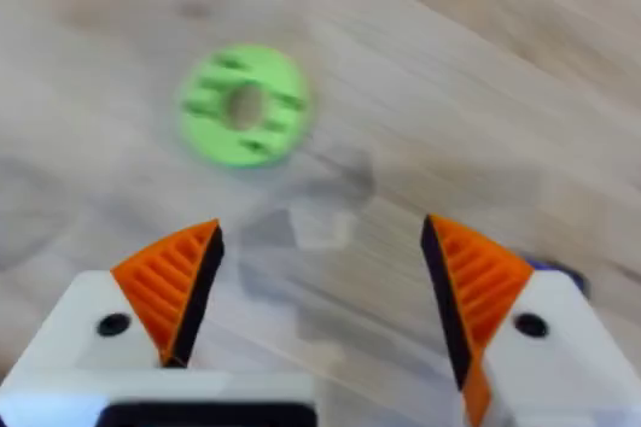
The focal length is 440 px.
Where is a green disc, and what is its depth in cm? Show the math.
Location: (245, 65)
Edges: (245, 45), (245, 165)
Size in pixels = 165 − 45 = 120 px
Real size ≈ 8.7 cm
Distance = focal length × real size ÷ size in pixels = 440 × 8.7 ÷ 120 = 31.9 cm
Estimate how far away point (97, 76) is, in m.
0.342
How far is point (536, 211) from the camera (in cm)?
33.4
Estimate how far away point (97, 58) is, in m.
0.342
